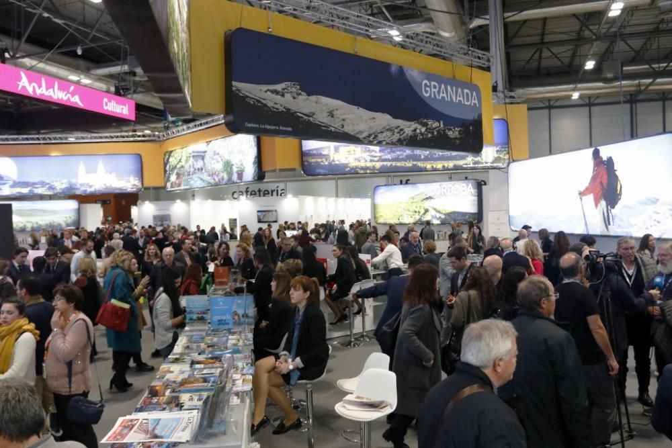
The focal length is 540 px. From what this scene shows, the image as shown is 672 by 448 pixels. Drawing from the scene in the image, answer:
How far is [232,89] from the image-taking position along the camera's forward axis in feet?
13.8

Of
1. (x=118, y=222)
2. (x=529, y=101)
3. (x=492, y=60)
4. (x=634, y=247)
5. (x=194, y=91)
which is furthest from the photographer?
(x=118, y=222)

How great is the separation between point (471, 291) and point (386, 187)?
1227cm

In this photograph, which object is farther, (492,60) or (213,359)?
(492,60)

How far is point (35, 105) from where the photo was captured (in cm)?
2077

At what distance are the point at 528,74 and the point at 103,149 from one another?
1598 cm

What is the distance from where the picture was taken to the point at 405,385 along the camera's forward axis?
384 centimetres

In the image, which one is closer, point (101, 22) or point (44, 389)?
point (44, 389)

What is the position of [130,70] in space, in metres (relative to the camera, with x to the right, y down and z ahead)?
(-5.52, -4.12, 14.38)

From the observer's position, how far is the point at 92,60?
18094 mm

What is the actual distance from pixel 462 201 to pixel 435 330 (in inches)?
460

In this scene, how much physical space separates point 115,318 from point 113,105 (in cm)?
442

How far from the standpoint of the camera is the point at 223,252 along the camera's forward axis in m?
8.12

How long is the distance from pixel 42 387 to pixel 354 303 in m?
5.66

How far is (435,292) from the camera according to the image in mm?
3973

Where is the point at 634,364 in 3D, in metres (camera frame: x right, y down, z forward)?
(3.46, 1.63, 6.21)

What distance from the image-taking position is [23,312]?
3535mm

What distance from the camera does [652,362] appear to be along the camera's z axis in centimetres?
651

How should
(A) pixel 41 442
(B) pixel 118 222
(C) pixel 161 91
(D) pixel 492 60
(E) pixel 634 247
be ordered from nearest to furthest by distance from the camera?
(A) pixel 41 442 → (C) pixel 161 91 → (E) pixel 634 247 → (D) pixel 492 60 → (B) pixel 118 222

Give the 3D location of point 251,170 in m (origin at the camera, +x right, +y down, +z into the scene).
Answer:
(-2.15, -1.37, 13.62)

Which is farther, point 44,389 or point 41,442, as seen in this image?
point 44,389

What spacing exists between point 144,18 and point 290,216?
13.3m

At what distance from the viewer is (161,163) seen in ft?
59.6
